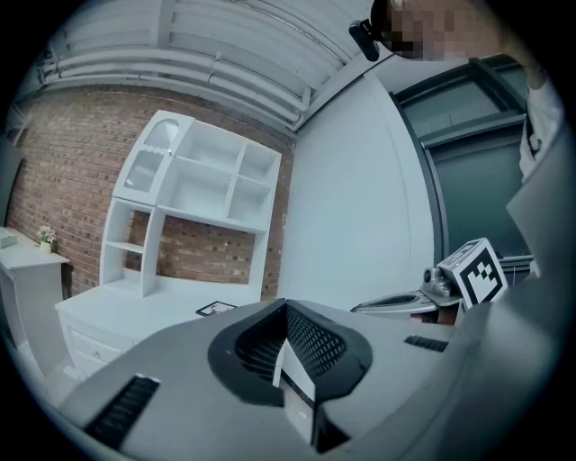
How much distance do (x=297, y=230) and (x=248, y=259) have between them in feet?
1.649

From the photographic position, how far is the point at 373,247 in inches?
25.06

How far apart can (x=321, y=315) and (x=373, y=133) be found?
110.0 cm

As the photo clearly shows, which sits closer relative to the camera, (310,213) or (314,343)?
(314,343)

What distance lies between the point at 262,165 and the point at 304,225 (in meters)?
0.667

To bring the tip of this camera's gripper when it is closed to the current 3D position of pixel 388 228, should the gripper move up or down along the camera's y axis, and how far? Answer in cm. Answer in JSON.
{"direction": "up", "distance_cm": 6.6}

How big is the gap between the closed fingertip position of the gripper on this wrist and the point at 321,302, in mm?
863

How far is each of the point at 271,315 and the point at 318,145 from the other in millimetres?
1457

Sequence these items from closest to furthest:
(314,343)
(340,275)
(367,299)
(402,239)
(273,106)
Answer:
(314,343) < (402,239) < (367,299) < (340,275) < (273,106)

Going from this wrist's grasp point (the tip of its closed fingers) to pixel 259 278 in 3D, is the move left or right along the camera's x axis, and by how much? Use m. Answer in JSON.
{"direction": "left", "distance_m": 0.203}

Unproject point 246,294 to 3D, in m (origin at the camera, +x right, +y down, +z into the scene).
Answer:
(-0.334, 0.514, 1.008)

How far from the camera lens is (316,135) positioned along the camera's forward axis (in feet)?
4.086

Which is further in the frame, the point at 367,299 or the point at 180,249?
the point at 180,249

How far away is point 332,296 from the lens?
777 millimetres

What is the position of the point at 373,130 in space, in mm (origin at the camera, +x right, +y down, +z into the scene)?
(578, -686, 713)

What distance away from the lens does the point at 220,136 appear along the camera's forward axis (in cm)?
84.2

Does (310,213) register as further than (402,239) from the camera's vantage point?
Yes

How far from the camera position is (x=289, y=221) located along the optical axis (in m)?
1.335

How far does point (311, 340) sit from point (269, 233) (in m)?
1.239

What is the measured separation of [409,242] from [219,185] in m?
1.269

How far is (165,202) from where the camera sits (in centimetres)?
68.4

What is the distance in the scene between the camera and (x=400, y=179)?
55.8 cm

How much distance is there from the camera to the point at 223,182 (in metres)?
0.939

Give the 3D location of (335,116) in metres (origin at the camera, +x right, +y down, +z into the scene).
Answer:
(0.457, -1.107, 1.054)

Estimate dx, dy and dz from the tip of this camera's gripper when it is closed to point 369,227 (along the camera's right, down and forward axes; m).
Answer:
(0.435, -0.072, 0.568)

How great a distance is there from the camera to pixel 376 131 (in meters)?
0.690

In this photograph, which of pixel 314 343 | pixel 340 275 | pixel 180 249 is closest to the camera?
pixel 314 343
